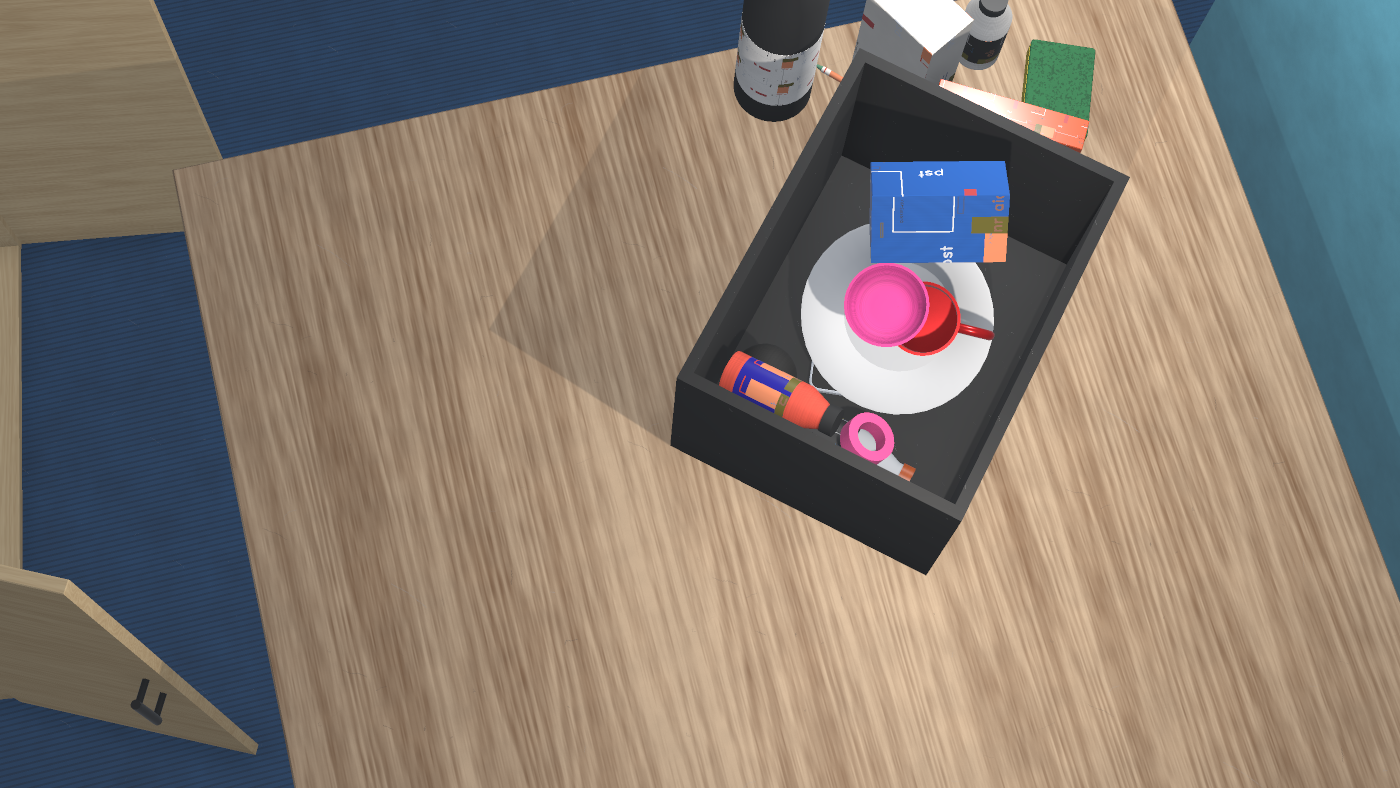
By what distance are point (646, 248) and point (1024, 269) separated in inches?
16.31

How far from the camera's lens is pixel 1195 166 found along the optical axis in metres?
2.21

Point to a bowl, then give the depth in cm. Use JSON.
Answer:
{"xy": [886, 304], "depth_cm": 197.3}

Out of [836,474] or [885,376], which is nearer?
[836,474]

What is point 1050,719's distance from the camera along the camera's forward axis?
200.4cm

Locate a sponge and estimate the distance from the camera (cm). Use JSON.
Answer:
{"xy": [1059, 78], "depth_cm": 220.3}

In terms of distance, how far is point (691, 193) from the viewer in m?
2.17

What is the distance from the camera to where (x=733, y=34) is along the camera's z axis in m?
3.02

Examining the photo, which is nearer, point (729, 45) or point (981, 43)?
point (981, 43)

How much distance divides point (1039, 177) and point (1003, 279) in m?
0.16

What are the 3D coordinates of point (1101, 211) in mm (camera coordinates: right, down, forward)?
(396, -180, 1945)

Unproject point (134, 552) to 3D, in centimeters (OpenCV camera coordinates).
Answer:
(-78.1, 21.9, 272.2)

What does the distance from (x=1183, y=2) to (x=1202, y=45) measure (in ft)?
1.83

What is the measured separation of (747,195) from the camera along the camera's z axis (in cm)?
217.5

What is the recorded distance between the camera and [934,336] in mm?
2049

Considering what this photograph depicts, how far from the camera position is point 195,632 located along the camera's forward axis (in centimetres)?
269.1

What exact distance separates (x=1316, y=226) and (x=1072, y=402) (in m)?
0.46

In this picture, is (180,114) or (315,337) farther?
(180,114)

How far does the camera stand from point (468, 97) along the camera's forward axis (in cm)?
296.4
